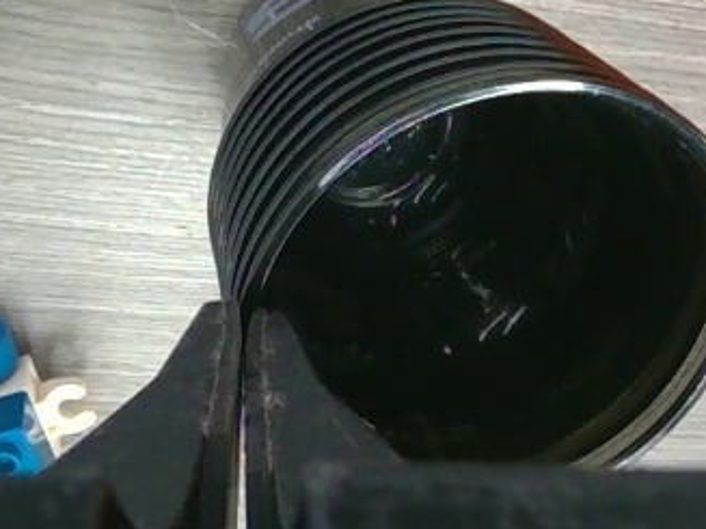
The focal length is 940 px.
The spot at <11, 74>: how much farther than the spot at <491, 314>? Answer in a sentence. The distance from the camera to the spot at <11, 74> minus the distance to the spot at <491, 314> comes out to 47 mm.
Between the spot at <398, 96> and the spot at <553, 253>, what's the distance? Answer in a sentence. The Euclidean distance from the spot at <398, 96> to the spot at <553, 253> measures 75 mm.
Looking at this photo, what's the depth of the spot at <398, 96>? Answer in a sentence. The distance from the camera to the spot at <398, 96> is 146 mm.
Work out how far the spot at <607, 245> is from the camera's viewpoint. Answer in a sentence. The z-distance from the camera to the spot at <607, 245> is 198 mm.
depth check: the spot at <193, 452> vs the spot at <411, 191>, which is farther
Answer in a sentence. Of the spot at <193, 452> and the spot at <411, 191>, the more distant from the viewpoint is the spot at <411, 191>.
How far back from the lens is the spot at <553, 253>? Answer in a sentence. The spot at <553, 253> lies at roughly 207 mm from the camera.
Report the point-to-point distance between the spot at <411, 191> and the spot at <491, 314>. Answer in a sentence. Going straight from the spot at <411, 191> to the spot at <491, 314> covers 36 mm.
